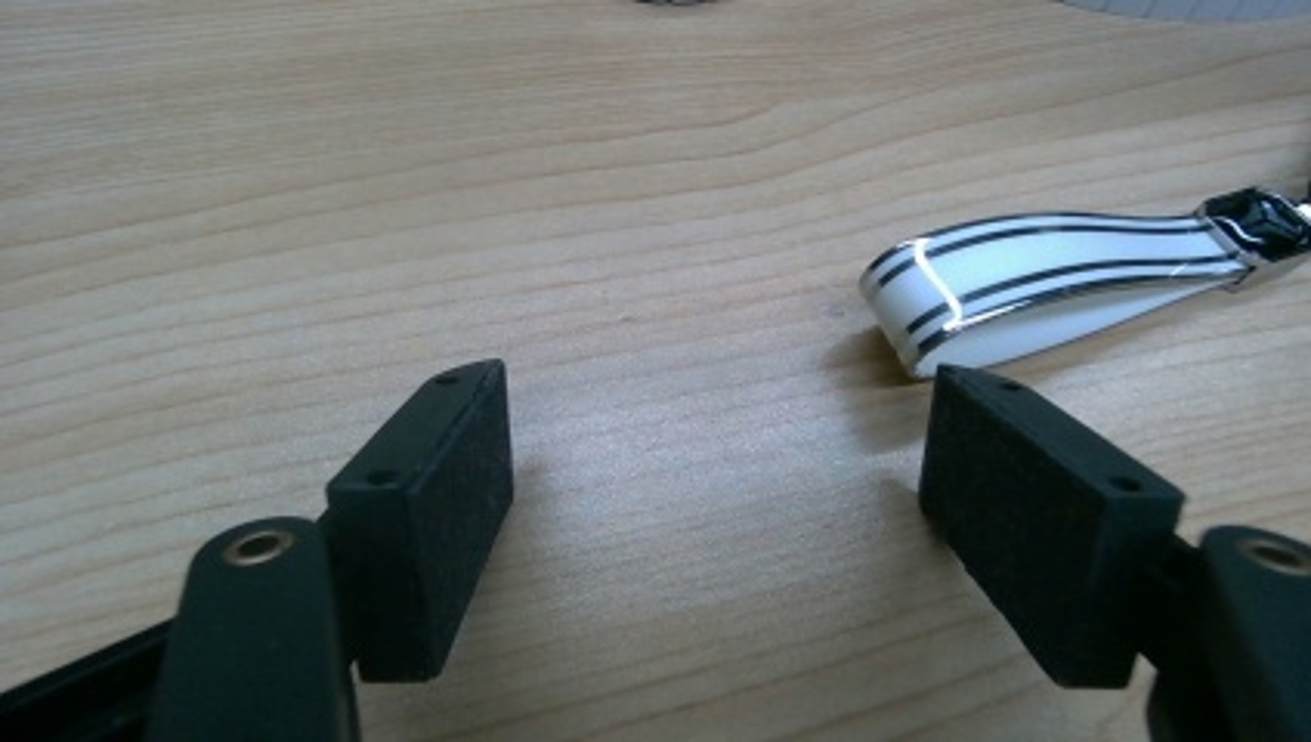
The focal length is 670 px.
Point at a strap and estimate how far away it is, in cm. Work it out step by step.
Location: (1055, 279)
Endpoints: (1078, 215), (1102, 330)
Apparent span = sqrt((1102 - 1078)**2 + (330 - 215)**2) = 117 px
Physical span ~ 2.0 cm
Depth = focal length * physical span / apparent span = 670 * 2.0 / 117 = 11.5 cm
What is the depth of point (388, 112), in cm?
15.0
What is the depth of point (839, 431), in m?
0.112
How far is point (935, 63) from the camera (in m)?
0.160
